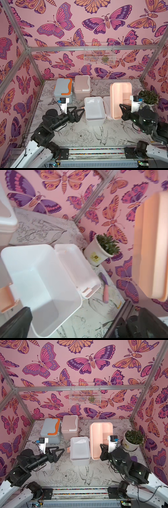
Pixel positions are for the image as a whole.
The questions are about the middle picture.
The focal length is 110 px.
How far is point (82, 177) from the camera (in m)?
0.703
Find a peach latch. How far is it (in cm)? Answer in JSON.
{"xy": [4, 299], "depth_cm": 22.3}
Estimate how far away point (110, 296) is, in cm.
64.8
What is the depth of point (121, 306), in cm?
67.0
